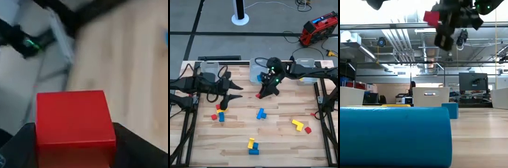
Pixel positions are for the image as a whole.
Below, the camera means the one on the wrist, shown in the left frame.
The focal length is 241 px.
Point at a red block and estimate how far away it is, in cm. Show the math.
Pixel: (73, 132)
Endpoints: (36, 137), (114, 133)
Apparent size = √((114 - 36)² + (137 - 133)²) = 78 px
Actual size ≈ 3.0 cm
Depth = focal length · actual size / apparent size = 241 · 3.0 / 78 = 9.3 cm
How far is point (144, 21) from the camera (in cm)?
48.6
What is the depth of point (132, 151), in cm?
7.8
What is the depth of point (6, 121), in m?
2.87
